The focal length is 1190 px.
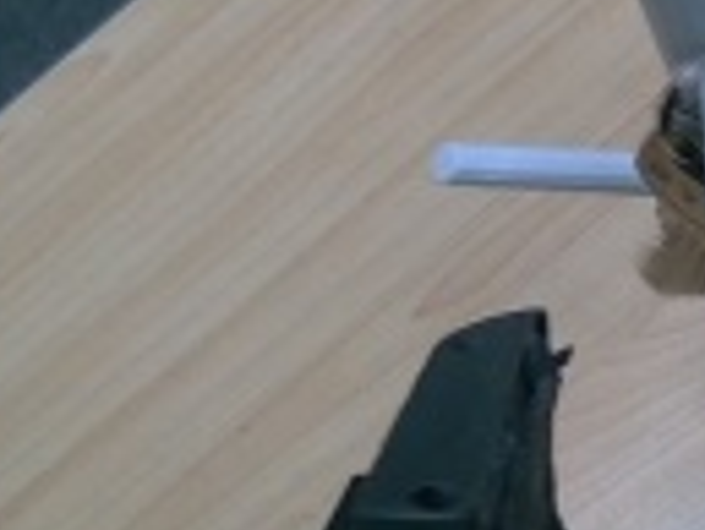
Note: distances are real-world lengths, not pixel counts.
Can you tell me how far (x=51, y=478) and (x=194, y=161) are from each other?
0.118m

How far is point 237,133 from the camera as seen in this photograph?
441mm

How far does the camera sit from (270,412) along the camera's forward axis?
0.395 m

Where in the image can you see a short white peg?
[538, 172]

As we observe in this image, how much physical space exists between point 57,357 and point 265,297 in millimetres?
78

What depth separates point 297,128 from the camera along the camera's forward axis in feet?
1.414

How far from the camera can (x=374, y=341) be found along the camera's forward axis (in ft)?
1.275

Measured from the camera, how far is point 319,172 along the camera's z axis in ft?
1.382

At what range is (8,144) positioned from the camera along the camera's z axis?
48.4 cm

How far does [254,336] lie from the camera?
408mm

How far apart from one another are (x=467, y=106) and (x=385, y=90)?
0.032 meters

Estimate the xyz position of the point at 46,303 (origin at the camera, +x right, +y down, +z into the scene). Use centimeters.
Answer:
(-10.2, 1.4, 44.9)

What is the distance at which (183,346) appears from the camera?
419 millimetres

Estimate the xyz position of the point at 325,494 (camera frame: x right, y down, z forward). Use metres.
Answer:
(-0.007, 0.071, 0.377)
